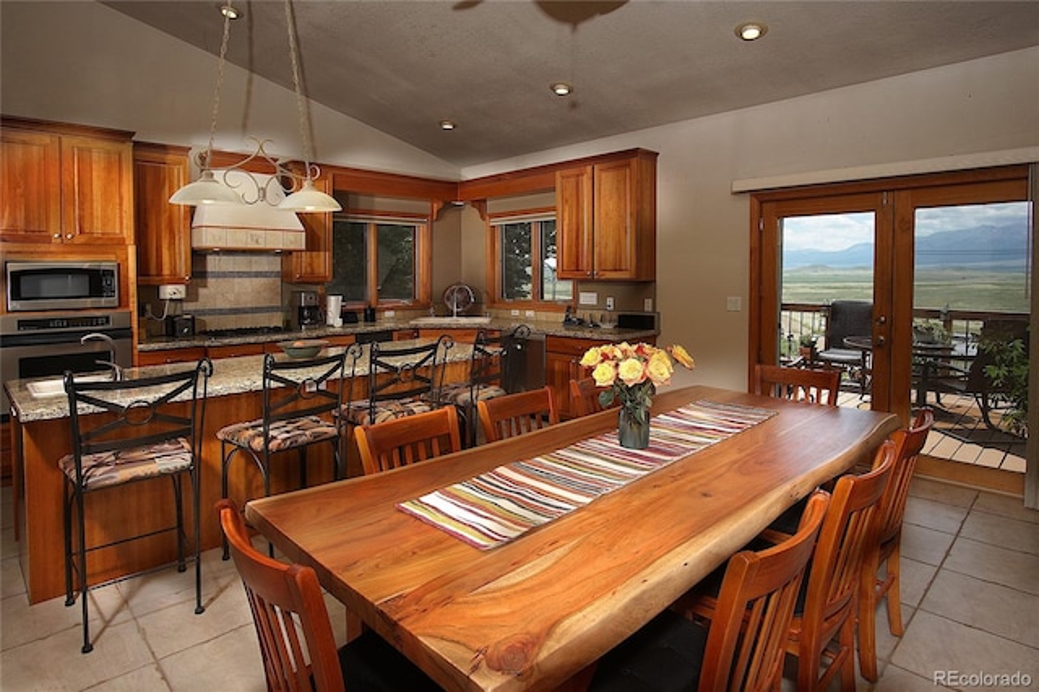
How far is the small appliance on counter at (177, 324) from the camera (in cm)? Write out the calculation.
Edges: (164, 325), (195, 325)
Actual size ≈ 25.1 cm
Size in the image = 195 - 164 = 31 px
Focal length ≈ 620 px
Distance = focal length · actual size / size in the image = 620 · 25.1 / 31 = 502.0 cm
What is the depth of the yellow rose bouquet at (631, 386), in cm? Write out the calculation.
Edges: (580, 364), (695, 364)
Actual size ≈ 37.8 cm
Size in the image = 695 - 580 = 115 px
Distance = focal length · actual size / size in the image = 620 · 37.8 / 115 = 203.8 cm
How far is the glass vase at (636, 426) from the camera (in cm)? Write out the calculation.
Edges: (633, 409), (633, 449)
Actual size ≈ 13.8 cm
Size in the image = 449 - 409 = 40 px
Distance = focal length · actual size / size in the image = 620 · 13.8 / 40 = 213.9 cm
